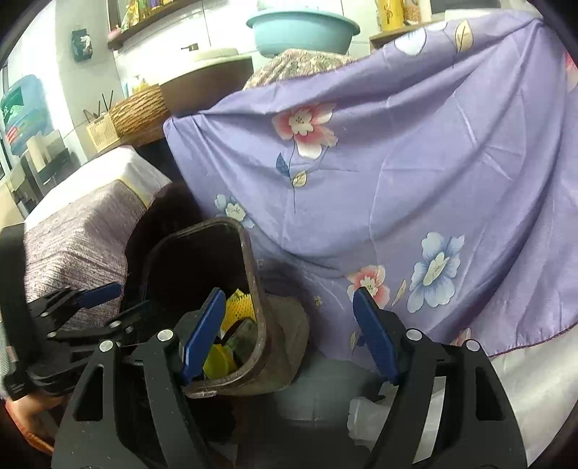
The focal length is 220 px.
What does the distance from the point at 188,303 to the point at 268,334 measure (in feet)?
0.962

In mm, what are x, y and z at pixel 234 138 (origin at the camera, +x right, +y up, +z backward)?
(-136, 232, -499)

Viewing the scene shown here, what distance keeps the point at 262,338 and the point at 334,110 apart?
13.90 inches

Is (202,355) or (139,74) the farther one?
(139,74)

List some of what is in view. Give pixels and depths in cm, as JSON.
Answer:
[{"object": "bin", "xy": [249, 252], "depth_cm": 33.8}]

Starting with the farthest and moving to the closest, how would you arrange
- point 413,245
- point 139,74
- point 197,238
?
point 139,74 > point 197,238 > point 413,245

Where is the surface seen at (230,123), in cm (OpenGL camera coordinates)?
(-14.5, 26.9, -48.4)

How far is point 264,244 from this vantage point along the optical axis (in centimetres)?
63.1

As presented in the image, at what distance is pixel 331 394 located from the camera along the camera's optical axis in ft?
1.901

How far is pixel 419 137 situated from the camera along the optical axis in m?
0.247

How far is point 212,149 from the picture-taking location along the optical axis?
53.4cm

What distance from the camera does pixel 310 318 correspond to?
25.70 inches

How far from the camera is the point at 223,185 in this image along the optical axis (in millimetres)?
627

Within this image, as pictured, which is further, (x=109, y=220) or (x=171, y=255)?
(x=171, y=255)

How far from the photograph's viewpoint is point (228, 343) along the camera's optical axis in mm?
325

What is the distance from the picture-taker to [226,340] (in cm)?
32.8

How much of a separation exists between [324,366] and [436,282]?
562 mm

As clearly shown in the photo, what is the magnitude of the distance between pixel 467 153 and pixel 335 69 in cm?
23.0
